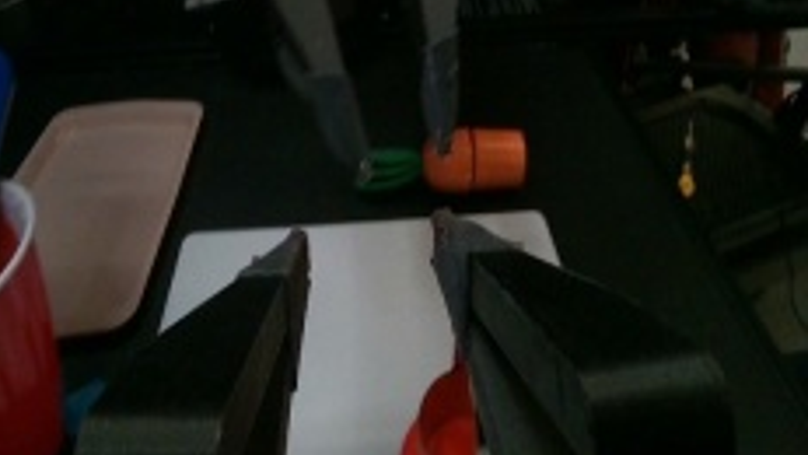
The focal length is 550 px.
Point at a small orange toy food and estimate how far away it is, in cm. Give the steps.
Position in the image: (484, 155)
Endpoints: (424, 161), (526, 161)
Apparent size = 526 − 424 = 102 px
Physical size ≈ 7.4 cm
Depth = focal length × physical size / apparent size = 550 × 7.4 / 102 = 39.9 cm
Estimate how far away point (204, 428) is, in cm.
7.1
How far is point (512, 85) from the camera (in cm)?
50.7
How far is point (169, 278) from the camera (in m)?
0.38
